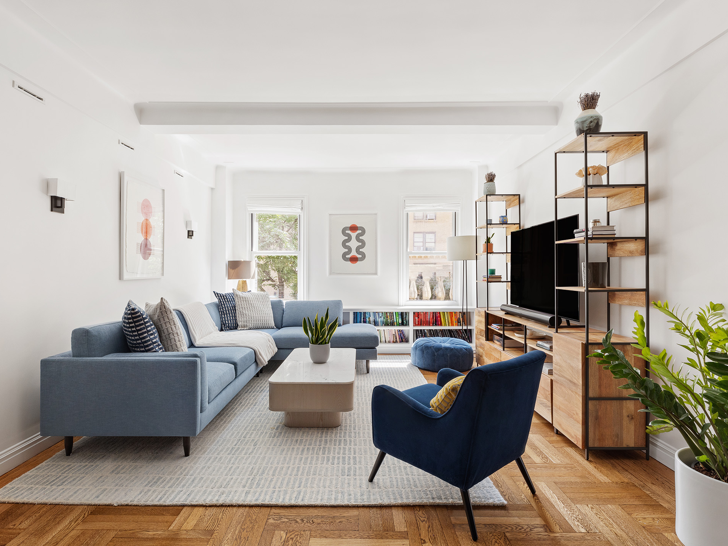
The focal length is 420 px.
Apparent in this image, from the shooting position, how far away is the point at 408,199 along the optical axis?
244 inches

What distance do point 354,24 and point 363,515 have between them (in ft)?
9.08

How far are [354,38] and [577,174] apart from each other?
71.9 inches

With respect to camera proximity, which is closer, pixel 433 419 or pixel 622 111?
pixel 433 419

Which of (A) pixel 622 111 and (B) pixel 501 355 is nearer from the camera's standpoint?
(A) pixel 622 111

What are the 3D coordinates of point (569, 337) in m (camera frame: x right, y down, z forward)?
(1.38, 0.43, 2.88)

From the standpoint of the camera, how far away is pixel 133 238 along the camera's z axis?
3744mm

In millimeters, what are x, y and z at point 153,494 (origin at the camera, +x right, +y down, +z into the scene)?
(-1109, 1161, 2167)

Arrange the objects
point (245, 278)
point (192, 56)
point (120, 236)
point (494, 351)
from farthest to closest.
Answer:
point (245, 278) > point (494, 351) > point (120, 236) > point (192, 56)

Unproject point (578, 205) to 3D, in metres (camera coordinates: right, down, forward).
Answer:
(1.75, -0.55, 3.51)

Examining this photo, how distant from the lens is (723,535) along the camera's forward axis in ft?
4.79

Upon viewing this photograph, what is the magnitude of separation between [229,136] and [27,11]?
2.28 meters

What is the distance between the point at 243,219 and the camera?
6148 mm

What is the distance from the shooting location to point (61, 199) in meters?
2.84

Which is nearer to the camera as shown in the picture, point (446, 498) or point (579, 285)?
point (446, 498)

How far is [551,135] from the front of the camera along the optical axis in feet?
13.2

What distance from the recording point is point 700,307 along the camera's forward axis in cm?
234

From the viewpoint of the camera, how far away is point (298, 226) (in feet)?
20.3

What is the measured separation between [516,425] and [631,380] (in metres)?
0.61

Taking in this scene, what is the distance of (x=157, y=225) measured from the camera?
13.8 feet

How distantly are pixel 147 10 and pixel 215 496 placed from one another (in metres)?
2.76

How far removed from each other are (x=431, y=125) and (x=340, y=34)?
1.49 metres

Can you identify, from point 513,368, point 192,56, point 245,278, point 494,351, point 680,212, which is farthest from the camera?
point 245,278
